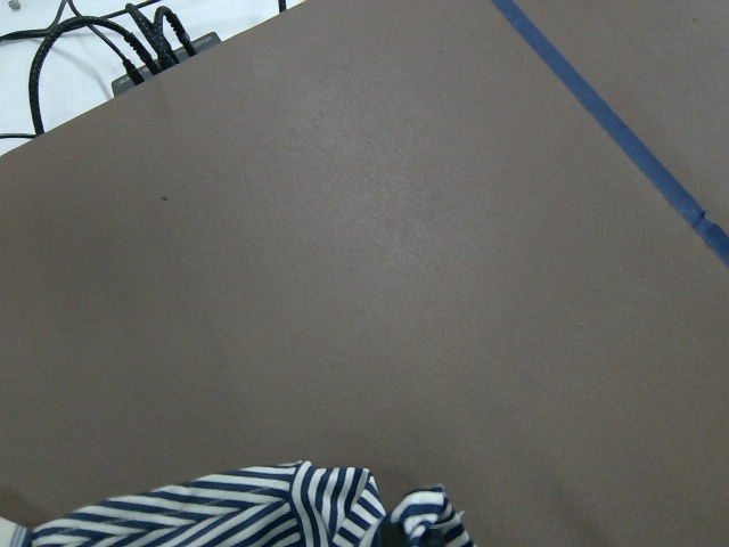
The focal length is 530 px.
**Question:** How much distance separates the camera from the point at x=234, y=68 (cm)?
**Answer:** That's 30.0 cm.

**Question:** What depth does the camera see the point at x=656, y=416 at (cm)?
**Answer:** 21.4 cm.

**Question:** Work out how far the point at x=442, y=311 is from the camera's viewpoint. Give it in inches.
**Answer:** Looks like 9.4 in.

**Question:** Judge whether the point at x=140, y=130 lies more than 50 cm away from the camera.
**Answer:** nope

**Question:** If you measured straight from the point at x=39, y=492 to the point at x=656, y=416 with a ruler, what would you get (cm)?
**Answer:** 26.2 cm or so.

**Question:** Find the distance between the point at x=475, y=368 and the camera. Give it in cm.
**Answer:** Depth: 22.8 cm.

